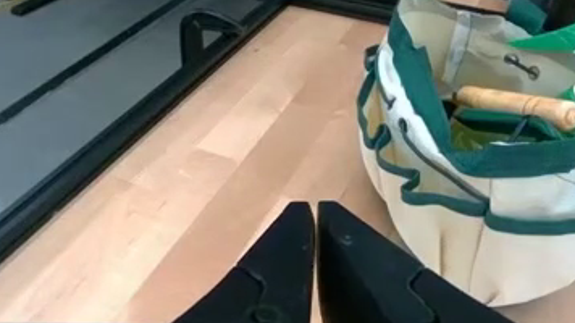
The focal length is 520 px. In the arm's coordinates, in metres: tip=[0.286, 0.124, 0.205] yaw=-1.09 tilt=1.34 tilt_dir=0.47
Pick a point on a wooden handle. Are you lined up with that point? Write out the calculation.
Wooden handle: at (516, 102)
Going straight down, the gripper lands: below the image
Gap right in the image ≈ 0.145 m
Gap up in the image ≈ 0.189 m
Image right, in the arm's axes = (cos(yaw), sin(yaw)) = (cos(-1.09), sin(-1.09)) = (0.462, -0.887)
Image up, in the arm's axes = (-sin(yaw), cos(yaw)) = (0.887, 0.462)
Move = gap right * image right + gap up * image up = 0.145 * (0.462, -0.887) + 0.189 * (0.887, 0.462) = (0.235, -0.041) m
Target = tip + move = (0.286, 0.124) + (0.235, -0.041) = (0.521, 0.083) m
Distance to move = sqrt(0.235^2 + (-0.041)^2) = 0.239 m
Lined up (within 0.02 m)? 0.239 >= 0.02, so no
